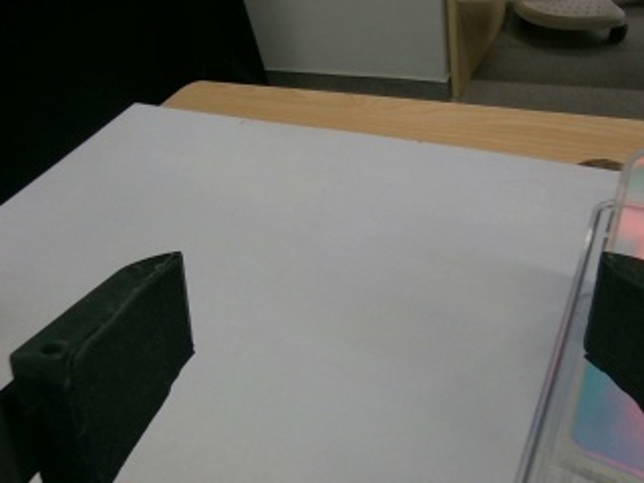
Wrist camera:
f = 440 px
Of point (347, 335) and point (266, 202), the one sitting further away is point (266, 202).
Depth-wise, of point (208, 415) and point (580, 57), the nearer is point (208, 415).
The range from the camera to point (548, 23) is 148.5 cm.
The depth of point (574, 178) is 30.9 cm.
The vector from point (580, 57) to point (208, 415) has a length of 172.2 cm.
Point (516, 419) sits 21.2 cm from the camera.
